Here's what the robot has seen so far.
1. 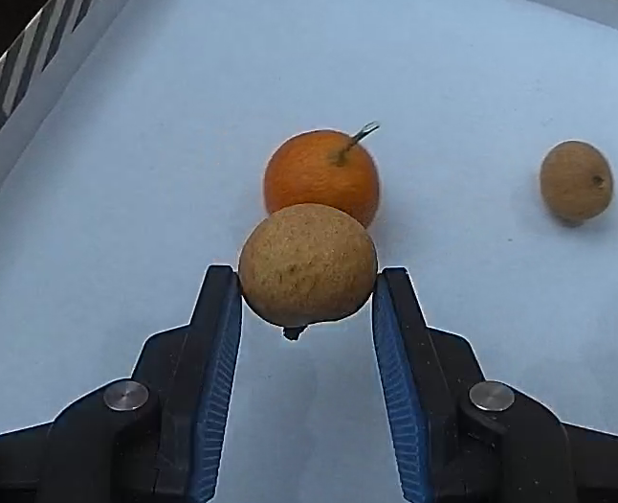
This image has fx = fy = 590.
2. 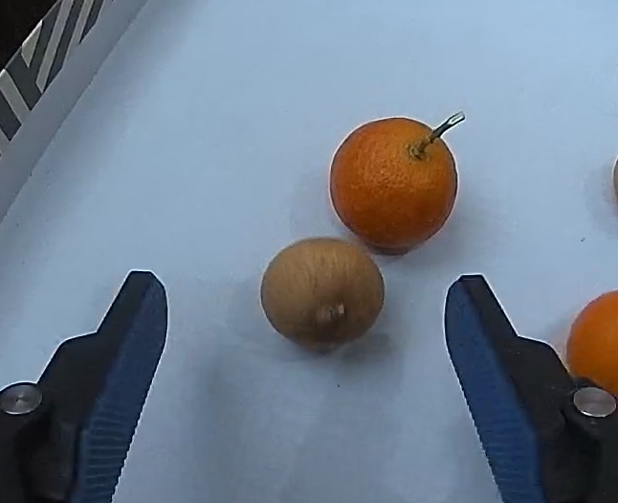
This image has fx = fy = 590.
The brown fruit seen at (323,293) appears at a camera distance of 4 inches.
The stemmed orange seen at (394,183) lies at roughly 5 inches from the camera.
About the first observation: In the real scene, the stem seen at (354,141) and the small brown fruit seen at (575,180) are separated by 3 inches, point to point.
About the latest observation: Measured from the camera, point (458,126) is 7 inches away.
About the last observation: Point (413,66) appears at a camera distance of 7 inches.
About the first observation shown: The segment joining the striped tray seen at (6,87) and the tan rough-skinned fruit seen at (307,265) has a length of 4 inches.
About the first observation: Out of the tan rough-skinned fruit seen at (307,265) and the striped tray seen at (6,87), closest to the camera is the tan rough-skinned fruit.
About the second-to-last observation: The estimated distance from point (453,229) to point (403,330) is 3 inches.
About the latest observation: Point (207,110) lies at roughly 7 inches from the camera.
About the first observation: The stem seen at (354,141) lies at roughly 6 inches from the camera.
